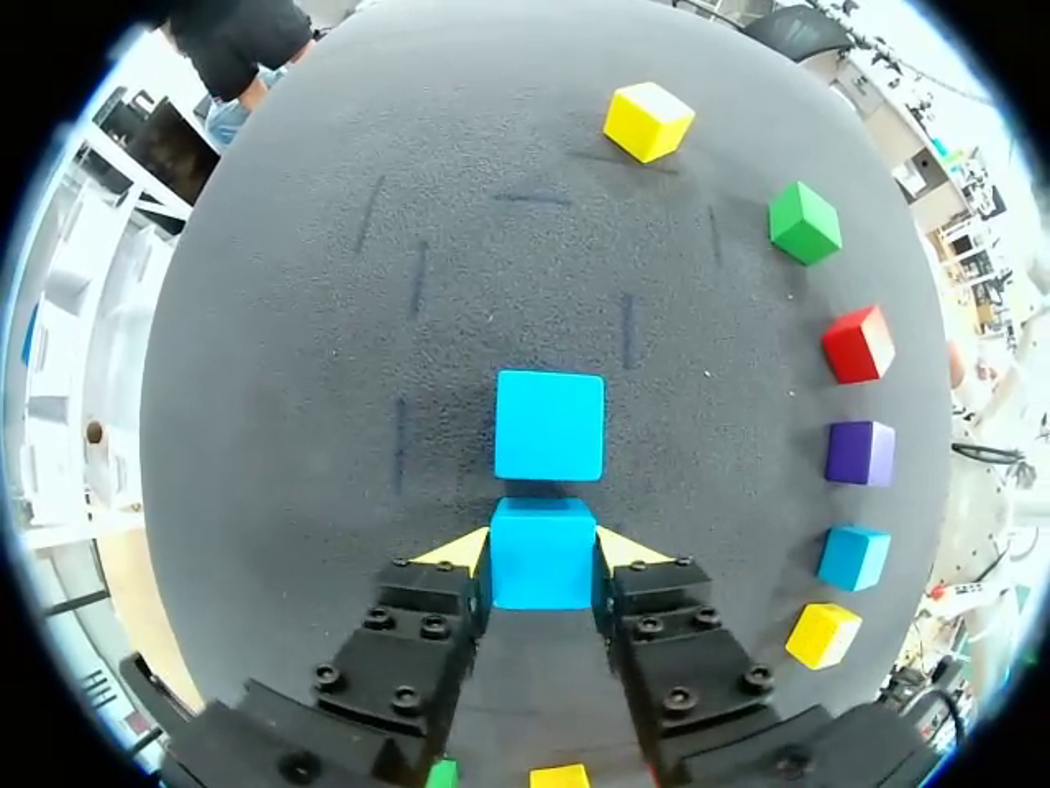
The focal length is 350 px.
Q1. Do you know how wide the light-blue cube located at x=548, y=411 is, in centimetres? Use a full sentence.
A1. Side to side, the width of the light-blue cube located at x=548, y=411 is about 2.9 centimetres.

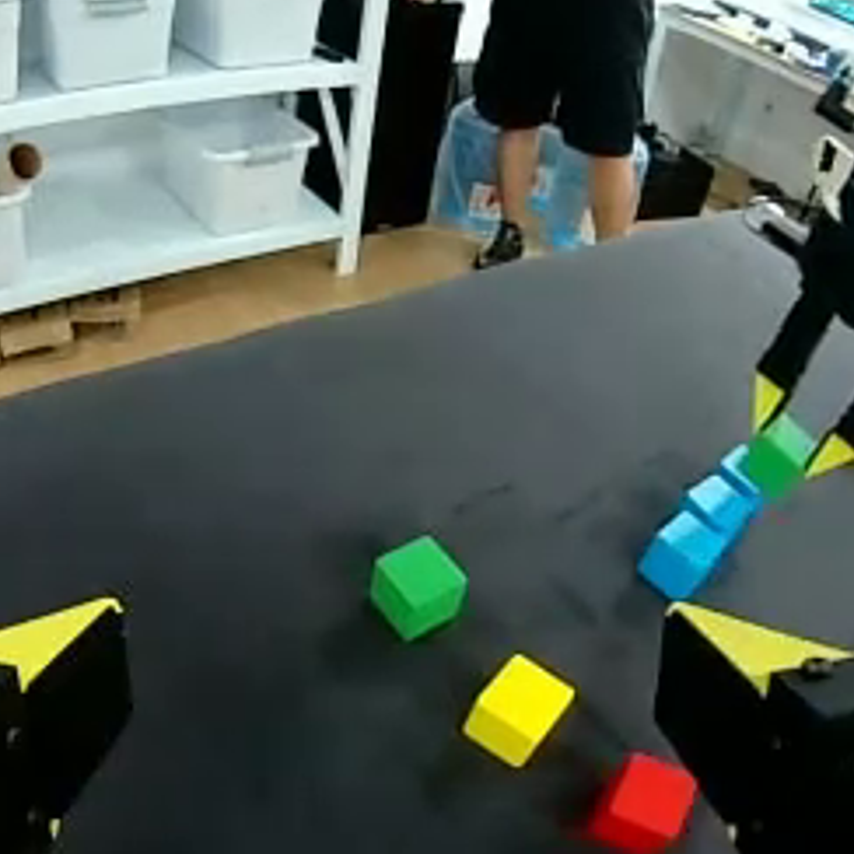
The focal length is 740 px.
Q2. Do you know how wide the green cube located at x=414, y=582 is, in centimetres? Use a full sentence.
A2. Side to side, the width of the green cube located at x=414, y=582 is about 4.0 centimetres.

